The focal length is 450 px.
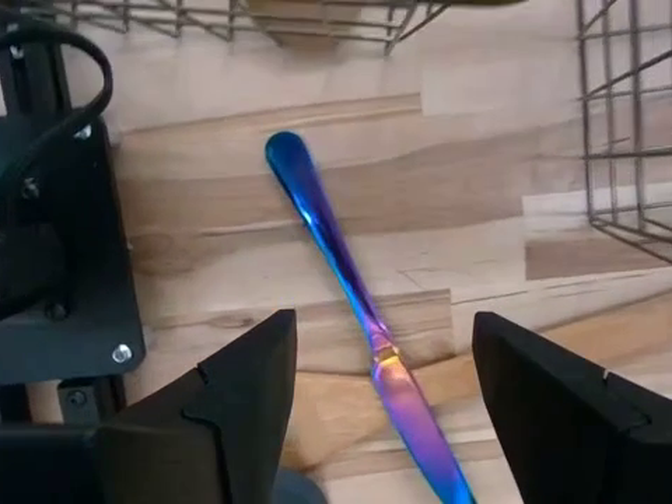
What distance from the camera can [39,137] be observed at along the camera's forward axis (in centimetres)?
20.2

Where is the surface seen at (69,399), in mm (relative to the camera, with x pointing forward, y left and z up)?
(228, 135, -75)

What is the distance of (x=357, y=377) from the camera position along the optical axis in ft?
0.82

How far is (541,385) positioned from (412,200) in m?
0.17

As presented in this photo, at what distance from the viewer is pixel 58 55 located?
22.6cm

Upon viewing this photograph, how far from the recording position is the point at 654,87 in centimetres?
22.8

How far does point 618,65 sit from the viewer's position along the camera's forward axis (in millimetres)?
227

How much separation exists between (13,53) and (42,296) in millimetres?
117

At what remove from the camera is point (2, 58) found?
21.7 cm

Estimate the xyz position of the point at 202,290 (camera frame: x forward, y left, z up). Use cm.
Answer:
(24.3, 7.1, -2.1)

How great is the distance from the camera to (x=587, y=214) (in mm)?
237

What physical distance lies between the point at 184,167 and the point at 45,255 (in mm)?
76

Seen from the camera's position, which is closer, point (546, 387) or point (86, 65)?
point (546, 387)

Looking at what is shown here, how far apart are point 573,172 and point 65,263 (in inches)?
10.18

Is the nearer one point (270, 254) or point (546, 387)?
point (546, 387)

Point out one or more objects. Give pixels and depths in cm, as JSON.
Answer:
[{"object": "iridescent knife", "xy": [412, 406], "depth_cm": 24.8}]

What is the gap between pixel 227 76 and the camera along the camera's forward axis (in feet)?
0.74

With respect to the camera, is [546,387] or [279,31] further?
[279,31]
